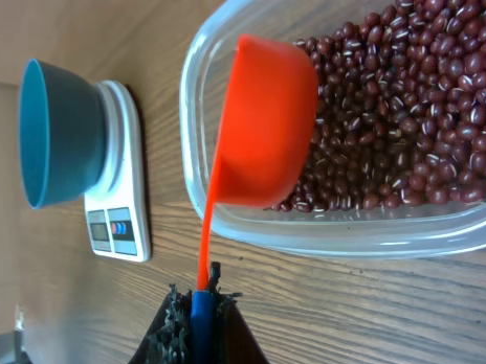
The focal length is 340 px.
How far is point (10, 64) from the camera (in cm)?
87.2
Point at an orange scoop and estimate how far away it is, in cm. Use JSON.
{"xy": [271, 92], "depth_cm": 10.3}
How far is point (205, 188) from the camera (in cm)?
18.7
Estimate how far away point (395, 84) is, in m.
0.153
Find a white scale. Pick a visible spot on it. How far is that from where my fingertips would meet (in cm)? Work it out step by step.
Where the fingertips would meet: at (209, 311), depth ≈ 9.5 cm
White scale: at (115, 213), depth ≈ 40.5 cm
Ahead = object depth − fingertip depth = 40.5 − 9.5 = 31.0 cm
Right of the fingertips ≈ -11.2 cm
Down from the fingertips ≈ -0.3 cm
Distance = √(ahead² + right² + down²) = √(31.0² + (-11.2)² + (-0.3)²) = 33.0 cm
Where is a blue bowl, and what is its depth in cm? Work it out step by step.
Position in the image: (62, 126)
Edges: (60, 68), (64, 201)
Size in pixels = √((64 − 60)² + (201 − 68)²) = 133 px
Real size ≈ 13.9 cm
Distance = focal length × real size / size in pixels = 340 × 13.9 / 133 = 35.5 cm
